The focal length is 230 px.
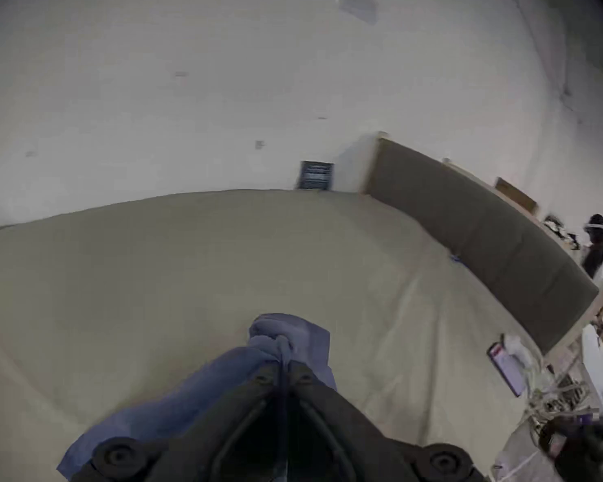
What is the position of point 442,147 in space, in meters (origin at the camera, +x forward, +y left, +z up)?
(1.411, -1.015, 0.700)

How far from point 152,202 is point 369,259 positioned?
0.756m

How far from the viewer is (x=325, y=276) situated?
21.45 inches

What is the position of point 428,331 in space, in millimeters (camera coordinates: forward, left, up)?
(451, -293, -198)

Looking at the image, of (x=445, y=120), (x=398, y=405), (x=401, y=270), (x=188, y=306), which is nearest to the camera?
(x=398, y=405)

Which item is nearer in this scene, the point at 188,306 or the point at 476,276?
the point at 188,306

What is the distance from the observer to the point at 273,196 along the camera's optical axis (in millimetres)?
916

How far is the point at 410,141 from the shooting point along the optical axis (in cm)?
126.6

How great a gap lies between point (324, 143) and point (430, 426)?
111.3 centimetres

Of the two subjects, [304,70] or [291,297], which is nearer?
[291,297]

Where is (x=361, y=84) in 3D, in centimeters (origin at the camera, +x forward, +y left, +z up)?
(93.9, -29.2, 75.7)

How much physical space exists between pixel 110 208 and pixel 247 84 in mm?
690

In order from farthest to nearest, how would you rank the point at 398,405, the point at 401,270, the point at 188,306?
1. the point at 401,270
2. the point at 188,306
3. the point at 398,405

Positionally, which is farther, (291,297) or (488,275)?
(488,275)

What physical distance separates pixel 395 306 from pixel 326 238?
0.290 m

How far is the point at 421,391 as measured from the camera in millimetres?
329

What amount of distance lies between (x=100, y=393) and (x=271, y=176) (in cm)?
99.4

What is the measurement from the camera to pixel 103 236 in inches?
19.74

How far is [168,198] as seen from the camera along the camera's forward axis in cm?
76.3

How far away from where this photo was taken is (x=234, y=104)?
2.559 ft

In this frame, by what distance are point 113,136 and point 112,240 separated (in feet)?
1.447

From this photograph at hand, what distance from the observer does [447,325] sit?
478mm

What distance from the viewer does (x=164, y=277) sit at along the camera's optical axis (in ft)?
1.411
